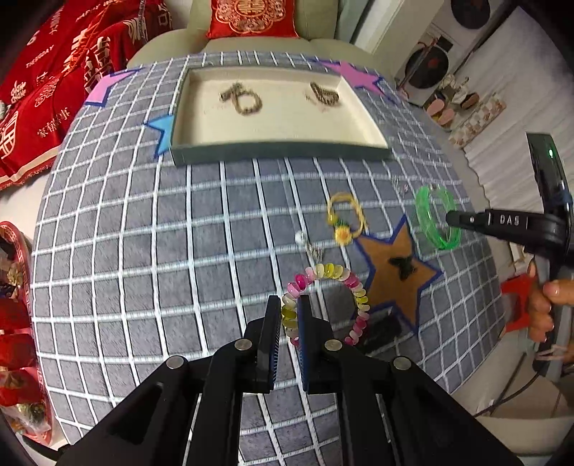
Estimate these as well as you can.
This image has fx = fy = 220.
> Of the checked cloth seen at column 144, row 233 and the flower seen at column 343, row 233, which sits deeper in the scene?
flower
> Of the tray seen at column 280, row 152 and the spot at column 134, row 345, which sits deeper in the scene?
tray seen at column 280, row 152
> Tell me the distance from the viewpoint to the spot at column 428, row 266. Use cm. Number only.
25.7
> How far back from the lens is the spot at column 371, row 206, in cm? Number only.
26.5
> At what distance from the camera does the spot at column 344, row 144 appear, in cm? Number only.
24.1
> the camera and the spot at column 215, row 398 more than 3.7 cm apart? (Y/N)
Y
